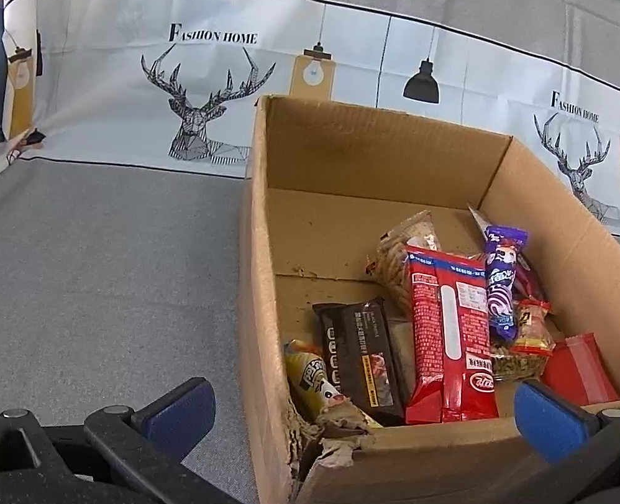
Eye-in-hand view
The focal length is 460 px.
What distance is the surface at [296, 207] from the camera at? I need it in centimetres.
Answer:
46 cm
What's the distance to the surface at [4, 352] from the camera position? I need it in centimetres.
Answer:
29 cm
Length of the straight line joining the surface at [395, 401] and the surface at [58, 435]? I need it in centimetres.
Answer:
22 cm
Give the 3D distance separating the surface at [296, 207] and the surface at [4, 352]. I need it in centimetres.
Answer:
30 cm
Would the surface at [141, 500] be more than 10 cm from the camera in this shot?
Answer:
Nope
